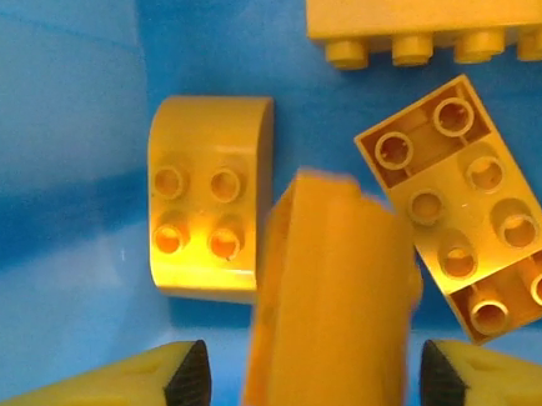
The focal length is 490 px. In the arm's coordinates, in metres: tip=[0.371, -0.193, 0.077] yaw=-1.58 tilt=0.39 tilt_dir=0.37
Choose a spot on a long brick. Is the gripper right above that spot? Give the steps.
Long brick: at (470, 210)
Where the gripper would land: (341, 279)
Error right in the picture ~ 0.035 m
Error up in the picture ~ 0.024 m
Picture right, in the arm's axes = (cos(yaw), sin(yaw)) = (cos(-1.58), sin(-1.58)) = (-0.009, -1.000)
Picture up, in the arm's axes = (-sin(yaw), cos(yaw)) = (1.000, -0.009)
Move = error right * picture right + error up * picture up = 0.035 * (-0.009, -1.000) + 0.024 * (1.000, -0.009) = (0.024, -0.035) m
Target = tip + move = (0.371, -0.193) + (0.024, -0.035) = (0.395, -0.228) m
Distance to move = sqrt(0.024**2 + (-0.035)**2) = 0.042 m
Lined up (within 0.02 m)? 0.042 >= 0.02, so no
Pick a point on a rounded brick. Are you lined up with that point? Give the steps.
Rounded brick: at (207, 199)
Where the gripper would land: (341, 279)
Error right in the picture ~ -0.033 m
Error up in the picture ~ 0.028 m
Picture right, in the arm's axes = (cos(yaw), sin(yaw)) = (cos(-1.58), sin(-1.58)) = (-0.009, -1.000)
Picture up, in the arm's axes = (-sin(yaw), cos(yaw)) = (1.000, -0.009)
Move = error right * picture right + error up * picture up = -0.033 * (-0.009, -1.000) + 0.028 * (1.000, -0.009) = (0.028, 0.033) m
Target = tip + move = (0.371, -0.193) + (0.028, 0.033) = (0.399, -0.160) m
Distance to move = sqrt(0.028**2 + 0.033**2) = 0.043 m
Lined up (within 0.02 m)? 0.043 >= 0.02, so no
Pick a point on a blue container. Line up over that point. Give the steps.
Blue container: at (13, 136)
Where the gripper would land: (341, 279)
Error right in the picture ~ -0.066 m
Error up in the picture ~ 0.045 m
Picture right, in the arm's axes = (cos(yaw), sin(yaw)) = (cos(-1.58), sin(-1.58)) = (-0.009, -1.000)
Picture up, in the arm's axes = (-sin(yaw), cos(yaw)) = (1.000, -0.009)
Move = error right * picture right + error up * picture up = -0.066 * (-0.009, -1.000) + 0.045 * (1.000, -0.009) = (0.046, 0.066) m
Target = tip + move = (0.371, -0.193) + (0.046, 0.066) = (0.417, -0.127) m
Distance to move = sqrt(0.046**2 + 0.066**2) = 0.080 m
Lined up before moving (within 0.02 m)? 0.080 >= 0.02, so no
